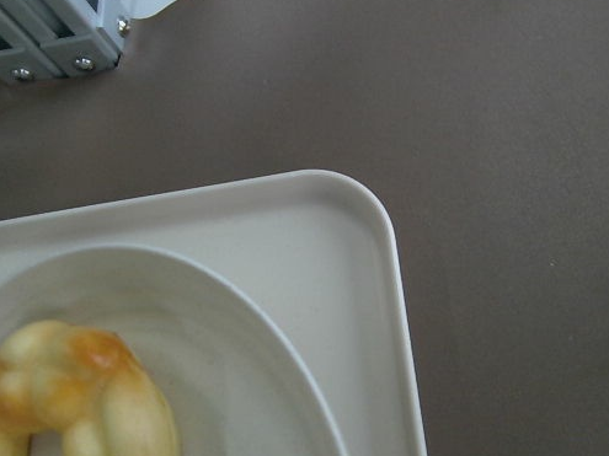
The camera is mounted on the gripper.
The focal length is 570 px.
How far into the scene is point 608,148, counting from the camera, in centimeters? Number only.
22.3
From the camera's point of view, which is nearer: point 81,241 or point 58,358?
point 58,358
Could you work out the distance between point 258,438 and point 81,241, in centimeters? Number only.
13.0
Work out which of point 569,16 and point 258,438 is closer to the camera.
point 258,438
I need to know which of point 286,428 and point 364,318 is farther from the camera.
point 364,318
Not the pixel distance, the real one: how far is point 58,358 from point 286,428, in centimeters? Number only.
7.7
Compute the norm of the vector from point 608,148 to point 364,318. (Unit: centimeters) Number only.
11.7
